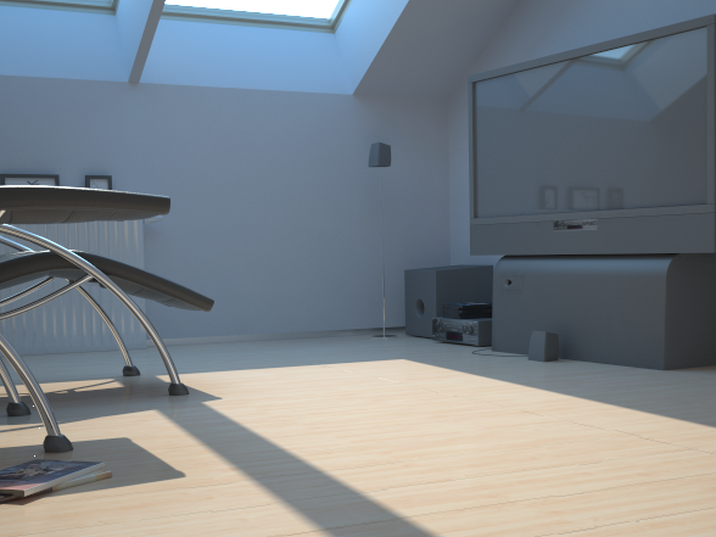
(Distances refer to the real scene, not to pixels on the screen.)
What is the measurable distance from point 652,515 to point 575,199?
10.3ft

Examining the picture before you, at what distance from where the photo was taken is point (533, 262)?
17.4ft

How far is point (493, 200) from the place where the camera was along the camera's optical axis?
220 inches

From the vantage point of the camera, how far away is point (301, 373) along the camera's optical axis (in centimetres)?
470

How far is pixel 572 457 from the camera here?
8.71ft

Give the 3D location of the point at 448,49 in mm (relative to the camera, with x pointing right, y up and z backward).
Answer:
(550, 1321, -6561)

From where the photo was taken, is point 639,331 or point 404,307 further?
point 404,307

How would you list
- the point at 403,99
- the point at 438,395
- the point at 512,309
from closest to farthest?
the point at 438,395 < the point at 512,309 < the point at 403,99

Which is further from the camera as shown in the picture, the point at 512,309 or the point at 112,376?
the point at 512,309

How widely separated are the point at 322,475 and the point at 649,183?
2649 mm

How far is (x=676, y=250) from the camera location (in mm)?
4481

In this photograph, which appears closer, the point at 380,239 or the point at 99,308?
the point at 99,308

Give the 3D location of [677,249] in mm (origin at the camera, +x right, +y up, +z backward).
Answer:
(1338, 82, -4475)

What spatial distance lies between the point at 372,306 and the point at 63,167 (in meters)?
2.04

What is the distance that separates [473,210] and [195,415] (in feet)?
8.60

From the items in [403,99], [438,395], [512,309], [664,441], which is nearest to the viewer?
[664,441]

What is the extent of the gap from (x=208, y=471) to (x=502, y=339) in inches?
121

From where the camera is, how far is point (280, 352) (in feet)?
18.8

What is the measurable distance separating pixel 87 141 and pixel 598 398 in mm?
3552

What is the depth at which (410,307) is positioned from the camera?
660 cm

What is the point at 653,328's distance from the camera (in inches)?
179

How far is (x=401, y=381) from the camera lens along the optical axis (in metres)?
4.31

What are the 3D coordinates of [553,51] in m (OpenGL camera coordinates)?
(1.08, 1.20, -5.99)
